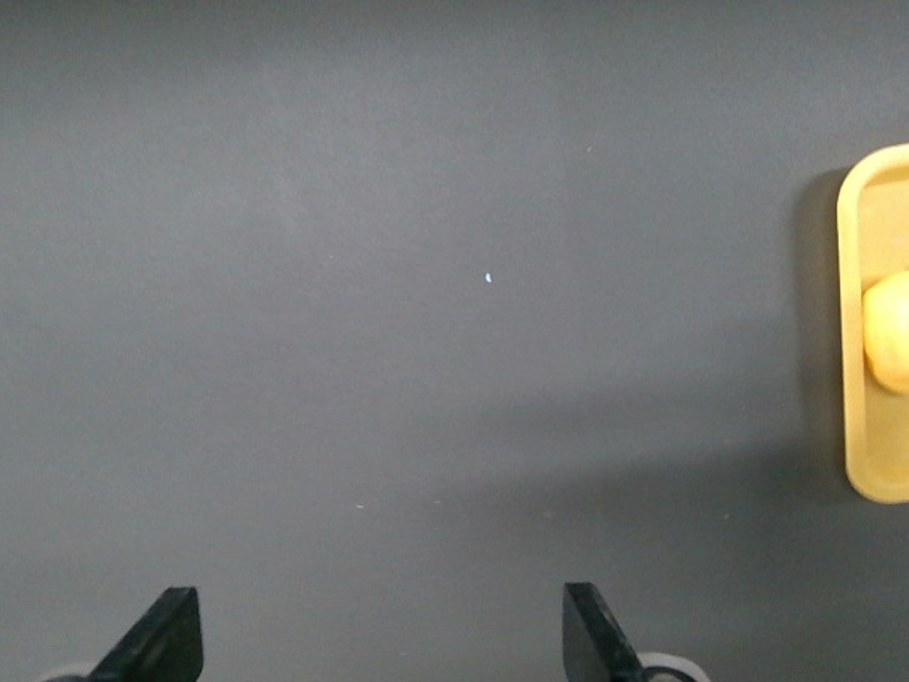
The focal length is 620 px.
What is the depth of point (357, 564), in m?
0.544
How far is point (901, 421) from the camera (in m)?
0.486
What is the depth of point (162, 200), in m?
0.491
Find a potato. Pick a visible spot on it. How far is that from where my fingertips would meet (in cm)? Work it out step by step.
Where the fingertips would meet: pixel (383, 625), depth ~ 16.4 cm
Potato: pixel (901, 328), depth ~ 42.9 cm
Forward = object depth - fingertip depth = 42.9 - 16.4 = 26.5 cm
Right of the fingertips ~ 34.5 cm
Down from the fingertips ~ -10.6 cm
Distance = sqrt(forward**2 + right**2 + down**2) = sqrt(26.5**2 + 34.5**2 + (-10.6)**2) = 44.8 cm
